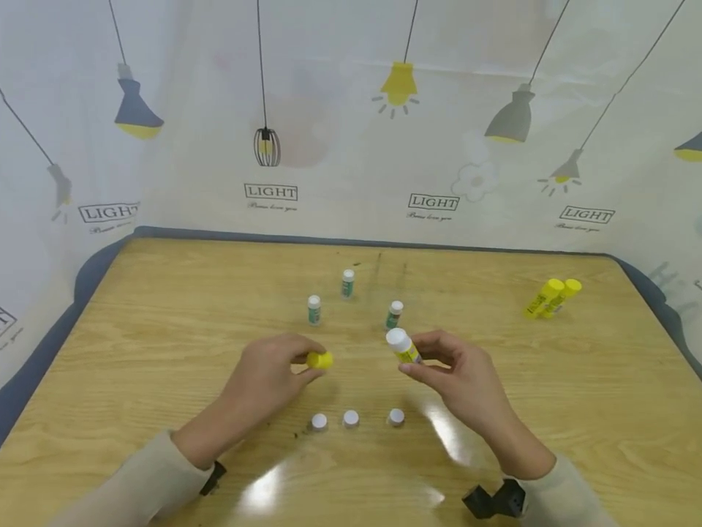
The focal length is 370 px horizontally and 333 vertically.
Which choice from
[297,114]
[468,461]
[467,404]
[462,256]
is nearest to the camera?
[467,404]

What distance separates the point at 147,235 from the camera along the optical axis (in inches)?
28.47

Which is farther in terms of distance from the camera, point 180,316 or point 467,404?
point 180,316

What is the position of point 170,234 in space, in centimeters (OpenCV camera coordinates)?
(-35.3, -6.3, 71.7)

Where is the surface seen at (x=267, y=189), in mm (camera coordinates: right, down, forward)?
(-146, -144, 644)

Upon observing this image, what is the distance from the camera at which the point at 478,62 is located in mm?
502

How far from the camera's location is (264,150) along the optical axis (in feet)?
1.921

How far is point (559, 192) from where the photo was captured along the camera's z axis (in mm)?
652

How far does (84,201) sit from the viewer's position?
0.576m

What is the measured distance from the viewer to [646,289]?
70.6 cm

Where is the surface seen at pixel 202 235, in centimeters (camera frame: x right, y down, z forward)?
(-29.1, -6.0, 72.0)

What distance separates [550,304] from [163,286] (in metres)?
0.657

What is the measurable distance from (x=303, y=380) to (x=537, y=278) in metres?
0.527

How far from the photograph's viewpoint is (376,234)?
0.729 metres

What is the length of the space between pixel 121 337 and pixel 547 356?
68.0 centimetres

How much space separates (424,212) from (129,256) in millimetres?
561

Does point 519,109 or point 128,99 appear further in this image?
point 519,109

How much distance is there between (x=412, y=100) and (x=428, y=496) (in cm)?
58.7

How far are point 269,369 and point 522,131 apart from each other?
538mm

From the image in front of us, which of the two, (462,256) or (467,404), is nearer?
(467,404)

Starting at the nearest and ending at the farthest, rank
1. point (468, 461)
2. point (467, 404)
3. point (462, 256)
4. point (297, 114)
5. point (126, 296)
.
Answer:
point (467, 404) → point (468, 461) → point (297, 114) → point (126, 296) → point (462, 256)

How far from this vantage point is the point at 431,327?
619mm

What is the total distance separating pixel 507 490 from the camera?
37.4 centimetres
